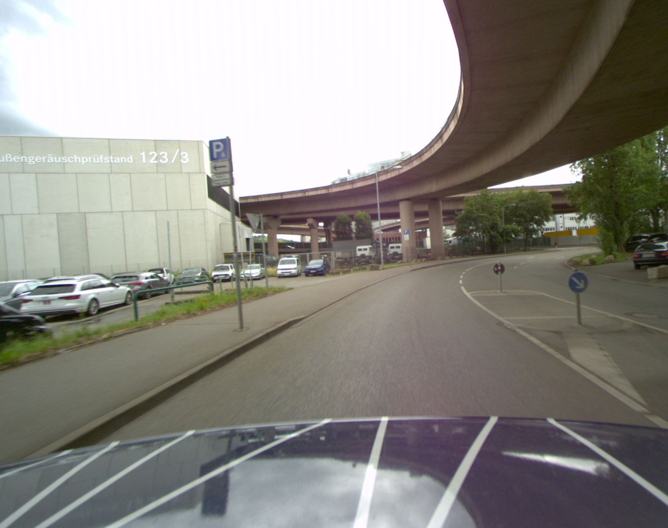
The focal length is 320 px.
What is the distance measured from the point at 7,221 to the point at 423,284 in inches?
1793

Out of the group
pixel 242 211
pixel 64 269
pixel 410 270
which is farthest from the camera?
pixel 242 211

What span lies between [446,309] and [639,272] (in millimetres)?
14317

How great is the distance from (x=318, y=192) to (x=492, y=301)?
47.2m

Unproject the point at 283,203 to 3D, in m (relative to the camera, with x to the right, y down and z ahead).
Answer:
(-9.29, -11.99, 66.35)

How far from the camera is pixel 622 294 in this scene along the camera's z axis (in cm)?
955

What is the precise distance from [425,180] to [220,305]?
3373 centimetres

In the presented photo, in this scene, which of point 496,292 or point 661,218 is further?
point 661,218

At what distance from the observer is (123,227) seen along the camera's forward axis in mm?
40831

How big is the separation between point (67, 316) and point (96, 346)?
323 inches

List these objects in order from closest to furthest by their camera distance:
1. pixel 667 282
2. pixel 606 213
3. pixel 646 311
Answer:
pixel 646 311
pixel 667 282
pixel 606 213

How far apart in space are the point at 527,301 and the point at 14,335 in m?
12.2

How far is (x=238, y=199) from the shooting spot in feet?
205

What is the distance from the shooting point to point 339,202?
56.6m

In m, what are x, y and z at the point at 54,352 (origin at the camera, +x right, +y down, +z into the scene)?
(-4.47, 1.44, 6.18)

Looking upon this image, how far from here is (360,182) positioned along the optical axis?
149ft

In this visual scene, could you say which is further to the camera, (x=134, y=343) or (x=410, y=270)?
(x=410, y=270)

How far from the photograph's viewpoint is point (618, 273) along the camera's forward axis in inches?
607

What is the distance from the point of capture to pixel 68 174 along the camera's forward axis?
4024 centimetres

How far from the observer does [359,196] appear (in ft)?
173

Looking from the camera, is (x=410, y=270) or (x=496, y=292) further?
(x=410, y=270)

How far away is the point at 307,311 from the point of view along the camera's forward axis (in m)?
9.41

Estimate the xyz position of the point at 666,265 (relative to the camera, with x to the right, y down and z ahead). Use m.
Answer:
(17.02, 0.10, 14.00)
